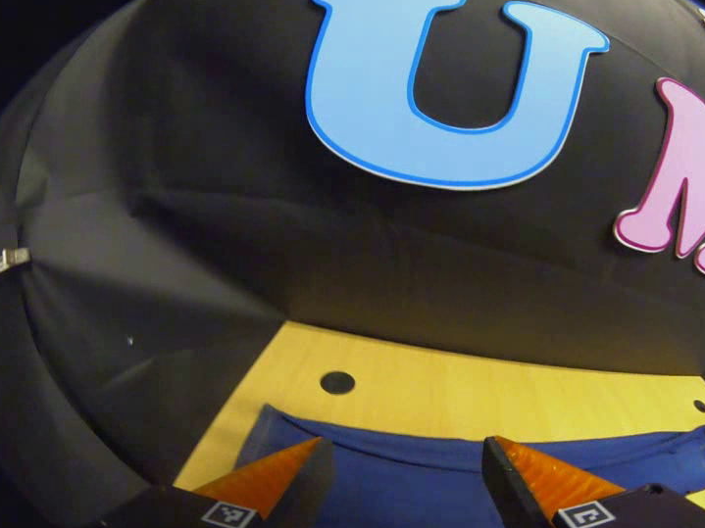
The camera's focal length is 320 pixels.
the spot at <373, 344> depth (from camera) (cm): 54.3
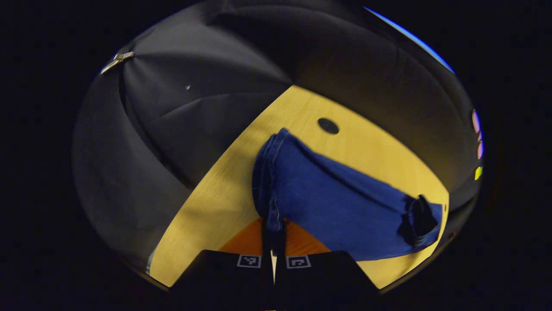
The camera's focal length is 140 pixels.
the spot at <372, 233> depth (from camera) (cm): 16.7
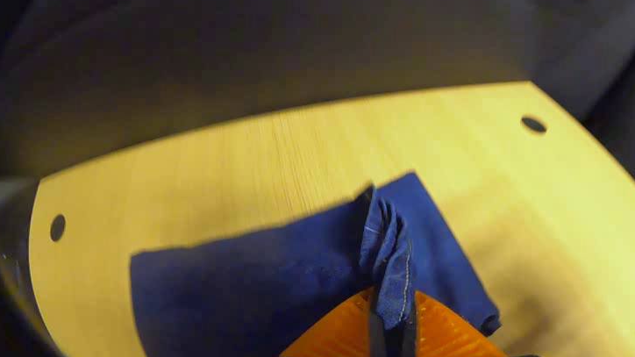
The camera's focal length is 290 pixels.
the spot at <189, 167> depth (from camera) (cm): 30.1
